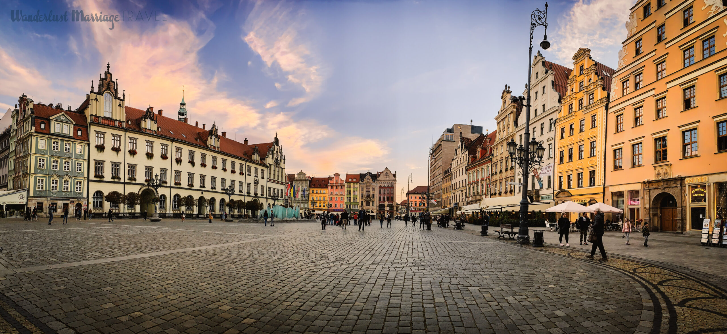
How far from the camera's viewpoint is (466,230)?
3102 cm

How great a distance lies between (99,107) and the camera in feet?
164

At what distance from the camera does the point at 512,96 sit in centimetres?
5469

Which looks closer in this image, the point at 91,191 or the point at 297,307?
the point at 297,307

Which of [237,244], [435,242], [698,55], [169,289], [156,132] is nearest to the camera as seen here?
[169,289]

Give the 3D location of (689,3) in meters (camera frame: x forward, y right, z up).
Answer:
(25.95, 22.12, 11.07)

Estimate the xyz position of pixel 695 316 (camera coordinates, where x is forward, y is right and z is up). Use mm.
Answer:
(5379, 4655, -2099)

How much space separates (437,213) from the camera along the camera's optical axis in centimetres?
7306

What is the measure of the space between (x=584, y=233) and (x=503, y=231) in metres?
3.93

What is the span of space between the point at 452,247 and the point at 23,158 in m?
54.8

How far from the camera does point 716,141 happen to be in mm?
23594

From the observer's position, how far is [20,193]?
43.6m

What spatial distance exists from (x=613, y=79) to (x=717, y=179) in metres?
13.0

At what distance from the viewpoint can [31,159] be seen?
44625 millimetres

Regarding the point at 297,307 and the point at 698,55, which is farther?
the point at 698,55

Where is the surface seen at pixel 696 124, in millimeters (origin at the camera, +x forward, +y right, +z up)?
(24906, 21630, 2760)

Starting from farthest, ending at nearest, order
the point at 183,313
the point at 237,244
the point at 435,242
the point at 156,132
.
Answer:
the point at 156,132 > the point at 435,242 > the point at 237,244 > the point at 183,313

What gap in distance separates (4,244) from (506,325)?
52.9ft

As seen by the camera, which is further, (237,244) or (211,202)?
(211,202)

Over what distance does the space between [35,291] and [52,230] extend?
60.0 feet

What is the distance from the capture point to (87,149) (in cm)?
4834

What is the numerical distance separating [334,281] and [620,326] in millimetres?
4595

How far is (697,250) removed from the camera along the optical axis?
14.8m
